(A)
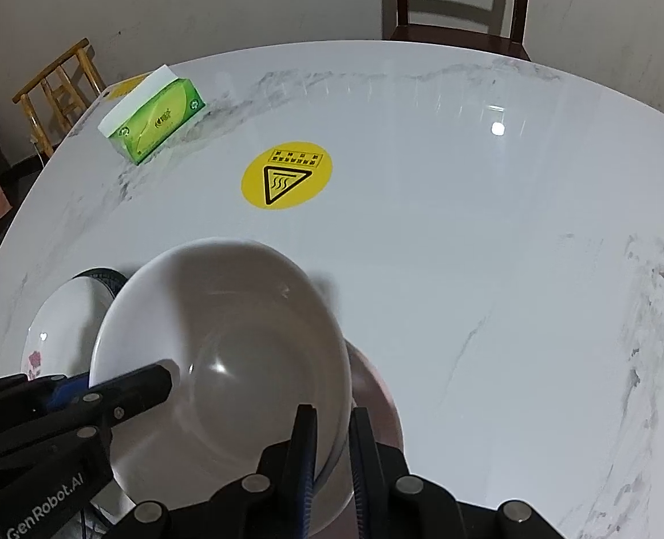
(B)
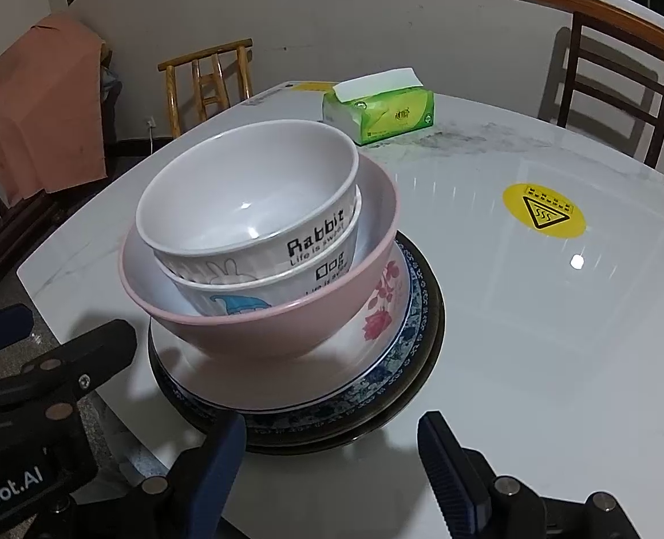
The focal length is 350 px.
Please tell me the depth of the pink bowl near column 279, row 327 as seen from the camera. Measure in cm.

13.3

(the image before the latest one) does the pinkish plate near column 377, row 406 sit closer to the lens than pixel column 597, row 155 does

yes

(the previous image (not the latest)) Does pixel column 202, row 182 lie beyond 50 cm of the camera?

no

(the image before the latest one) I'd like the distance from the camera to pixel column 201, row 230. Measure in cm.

34.3

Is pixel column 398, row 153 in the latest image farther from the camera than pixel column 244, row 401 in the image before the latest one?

yes

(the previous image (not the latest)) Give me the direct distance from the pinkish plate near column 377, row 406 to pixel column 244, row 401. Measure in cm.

6.5

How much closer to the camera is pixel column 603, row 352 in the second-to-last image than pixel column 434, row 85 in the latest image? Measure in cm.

84.2

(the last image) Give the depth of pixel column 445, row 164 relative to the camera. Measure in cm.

39.2

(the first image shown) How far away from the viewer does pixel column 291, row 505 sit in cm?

6.7

